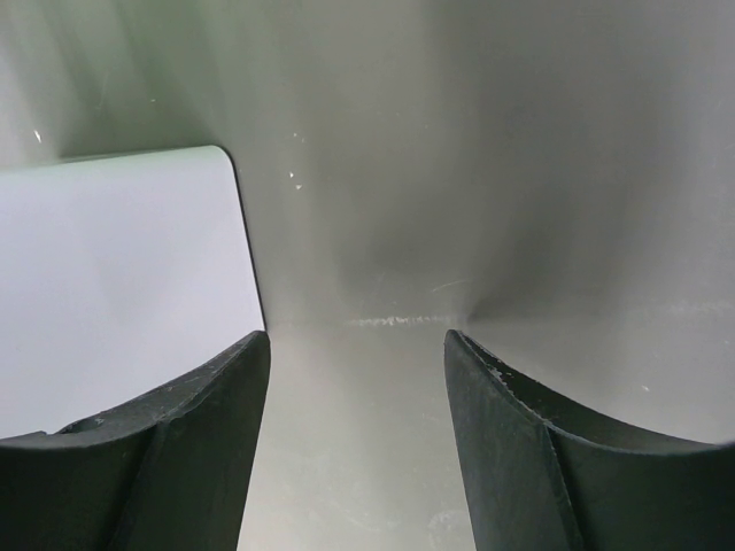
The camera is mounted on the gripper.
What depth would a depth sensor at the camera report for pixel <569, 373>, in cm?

14.2 cm.

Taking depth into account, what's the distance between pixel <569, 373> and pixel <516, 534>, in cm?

7.3 cm.

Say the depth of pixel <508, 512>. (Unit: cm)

8.5 cm.

